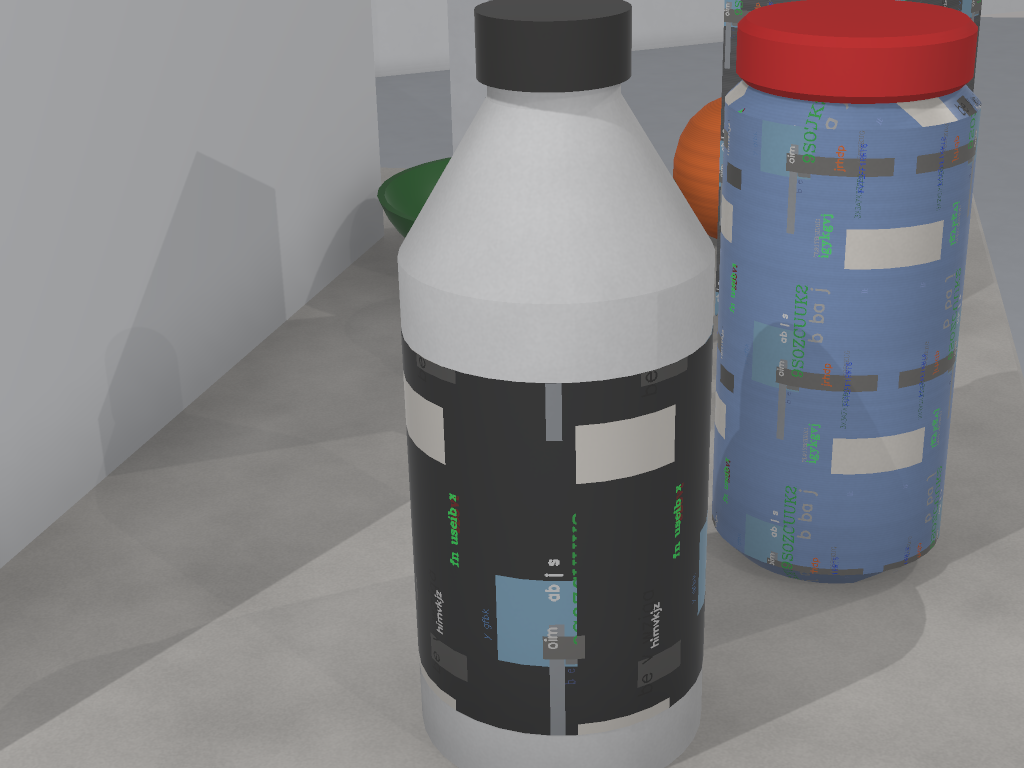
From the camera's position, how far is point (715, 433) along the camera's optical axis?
413mm

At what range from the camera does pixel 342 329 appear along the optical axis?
1.907 feet

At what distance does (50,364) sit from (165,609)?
8.4 cm

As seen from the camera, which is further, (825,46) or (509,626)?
(825,46)

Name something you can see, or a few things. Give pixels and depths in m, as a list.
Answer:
- bottle (558, 412): 0.292 m

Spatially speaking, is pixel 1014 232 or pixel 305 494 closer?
pixel 305 494

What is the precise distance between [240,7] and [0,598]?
227 millimetres

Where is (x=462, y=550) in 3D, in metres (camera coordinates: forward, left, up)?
(0.312, 0.010, -0.034)

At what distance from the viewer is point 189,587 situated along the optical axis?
409 millimetres

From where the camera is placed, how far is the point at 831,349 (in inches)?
14.64

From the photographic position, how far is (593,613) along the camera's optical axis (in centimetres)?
31.0

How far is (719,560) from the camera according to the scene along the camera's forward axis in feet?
1.36

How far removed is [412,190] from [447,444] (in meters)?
0.37

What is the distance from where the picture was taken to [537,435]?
294mm

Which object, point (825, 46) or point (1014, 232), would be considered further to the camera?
point (1014, 232)

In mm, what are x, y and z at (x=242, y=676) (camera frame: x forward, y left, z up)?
(370, 65, -70)

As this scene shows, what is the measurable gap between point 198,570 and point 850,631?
17.2 centimetres

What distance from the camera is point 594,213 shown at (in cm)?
28.6
